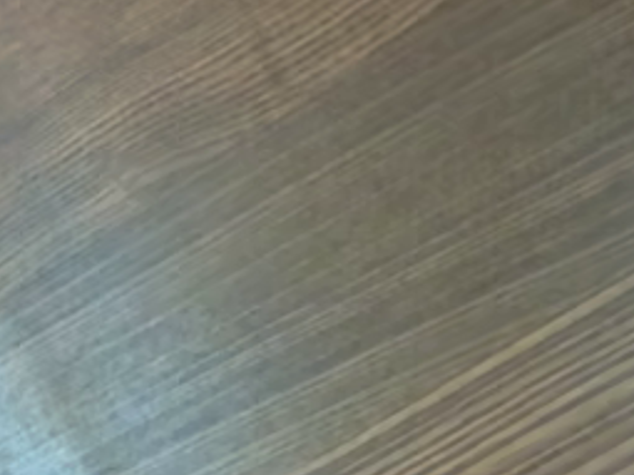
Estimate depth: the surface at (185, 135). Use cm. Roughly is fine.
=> 32 centimeters
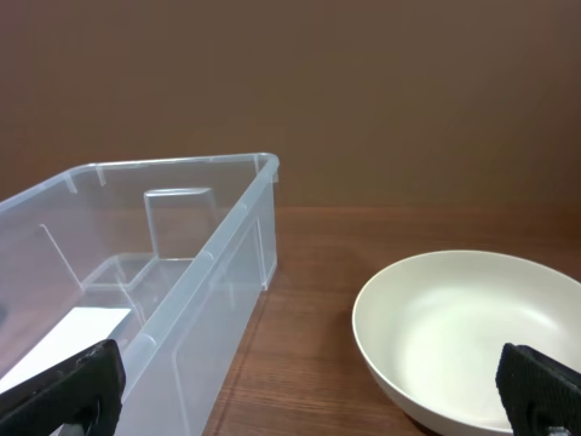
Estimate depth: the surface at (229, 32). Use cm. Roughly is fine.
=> 55 centimeters
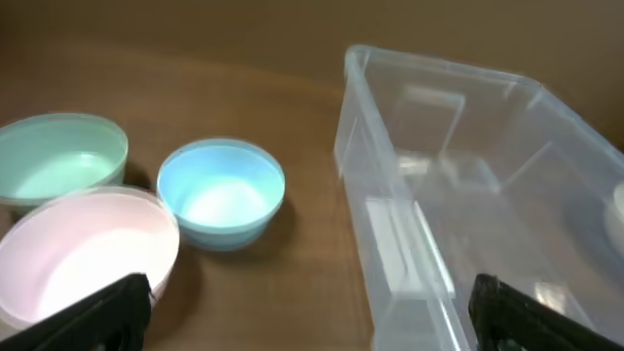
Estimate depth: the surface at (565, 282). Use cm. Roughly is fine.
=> 37 centimeters
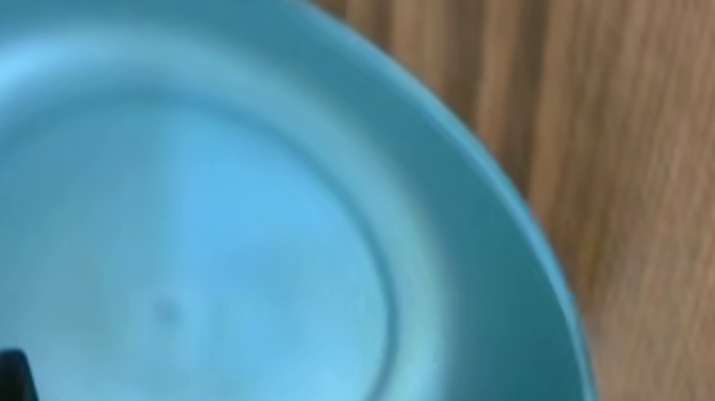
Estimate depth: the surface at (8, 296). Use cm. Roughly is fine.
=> 19 centimeters
